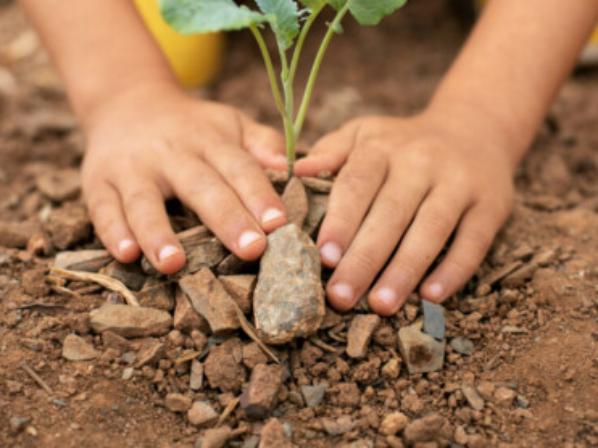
the gray stone seen at <289, 287> depth from viewpoint:
73.3 cm
range to pixel <95, 276>:
79.0 cm
pixel <226, 194> depth value:
77.7 cm
distance from camera to pixel <274, 244>:
75.2 cm
camera depth of pixel <102, 284>:
78.7 cm
